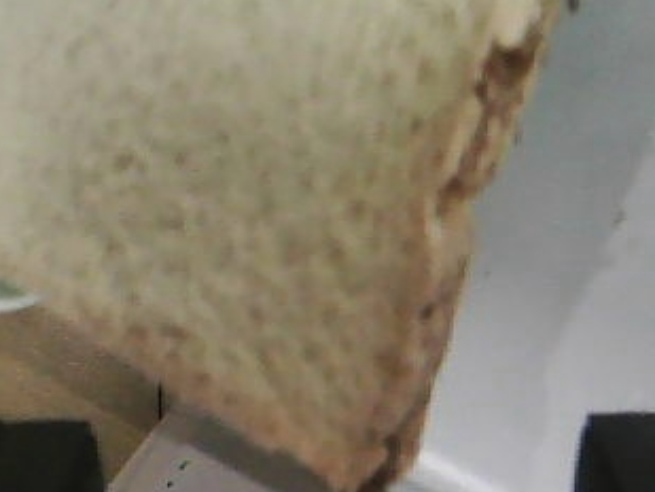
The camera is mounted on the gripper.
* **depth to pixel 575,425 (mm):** 167
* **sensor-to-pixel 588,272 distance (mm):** 162
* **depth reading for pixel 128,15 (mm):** 142
